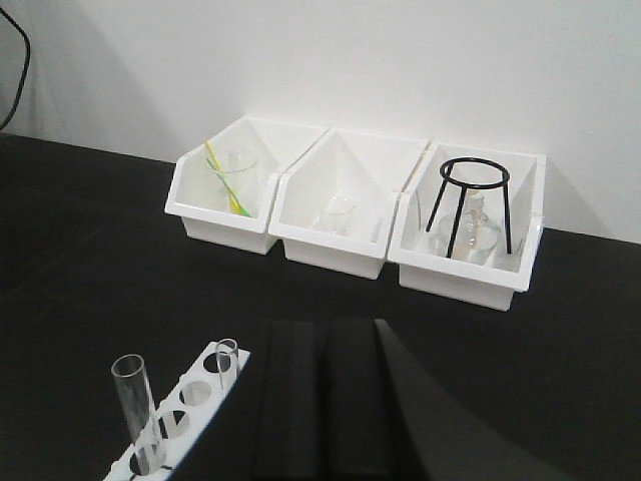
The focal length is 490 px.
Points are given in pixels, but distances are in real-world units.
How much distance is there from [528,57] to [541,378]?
1.316ft

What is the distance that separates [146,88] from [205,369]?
65.9 centimetres

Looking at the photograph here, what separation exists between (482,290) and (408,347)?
0.12 m

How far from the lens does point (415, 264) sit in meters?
0.58

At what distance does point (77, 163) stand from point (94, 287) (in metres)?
0.42

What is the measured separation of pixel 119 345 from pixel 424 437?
0.55 m

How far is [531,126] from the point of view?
2.262 ft

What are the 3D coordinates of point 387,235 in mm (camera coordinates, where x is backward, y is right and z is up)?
(-595, 79, -14)

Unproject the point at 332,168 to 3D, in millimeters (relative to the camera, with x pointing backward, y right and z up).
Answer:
(-787, 17, 89)

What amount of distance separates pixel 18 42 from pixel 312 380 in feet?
3.65

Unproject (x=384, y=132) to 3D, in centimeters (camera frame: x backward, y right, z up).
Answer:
(-77.4, 9.8, 14.3)

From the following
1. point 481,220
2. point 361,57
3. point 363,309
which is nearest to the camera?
point 363,309

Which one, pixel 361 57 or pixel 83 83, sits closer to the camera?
pixel 361 57

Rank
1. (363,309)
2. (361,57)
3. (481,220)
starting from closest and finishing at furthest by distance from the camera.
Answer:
(363,309) < (481,220) < (361,57)

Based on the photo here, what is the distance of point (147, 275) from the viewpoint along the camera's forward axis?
0.66 metres

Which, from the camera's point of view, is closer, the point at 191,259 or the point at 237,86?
the point at 191,259

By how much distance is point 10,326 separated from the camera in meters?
0.58

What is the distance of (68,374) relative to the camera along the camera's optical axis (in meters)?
0.52

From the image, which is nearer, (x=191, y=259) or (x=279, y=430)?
(x=279, y=430)

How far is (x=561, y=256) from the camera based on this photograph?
0.69 m

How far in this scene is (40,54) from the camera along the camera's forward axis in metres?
0.95

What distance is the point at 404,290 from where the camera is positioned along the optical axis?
2.064ft

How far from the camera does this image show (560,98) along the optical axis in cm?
65.8
